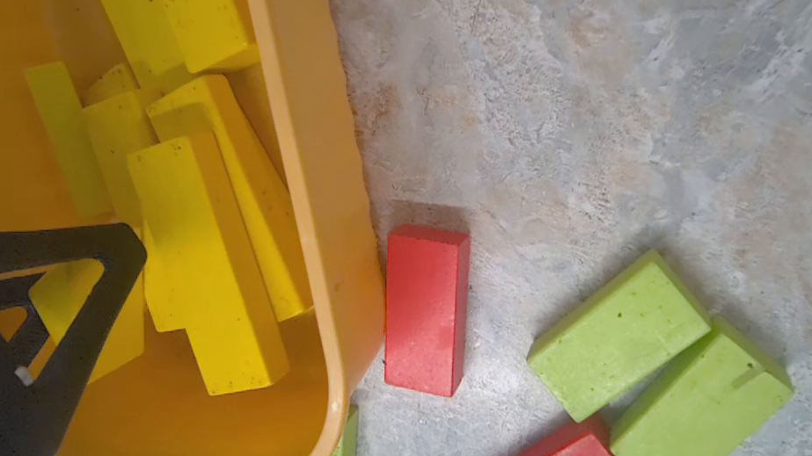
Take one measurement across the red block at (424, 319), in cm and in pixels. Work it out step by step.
Actual size ≈ 6.3 cm
Endpoints: (421, 392), (428, 228)
Size in the image = √((428 − 421)² + (392 − 228)²) = 164 px
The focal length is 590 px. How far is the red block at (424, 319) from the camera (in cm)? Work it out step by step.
Distance from the camera = focal length × actual size ÷ size in the image = 590 × 6.3 ÷ 164 = 22.7 cm
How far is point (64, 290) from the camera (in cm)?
21.0
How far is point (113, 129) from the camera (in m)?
0.23
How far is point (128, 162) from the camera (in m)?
0.21
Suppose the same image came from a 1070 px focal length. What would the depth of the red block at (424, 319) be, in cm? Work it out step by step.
Distance from the camera = focal length × actual size ÷ size in the image = 1070 × 6.3 ÷ 164 = 41.1 cm
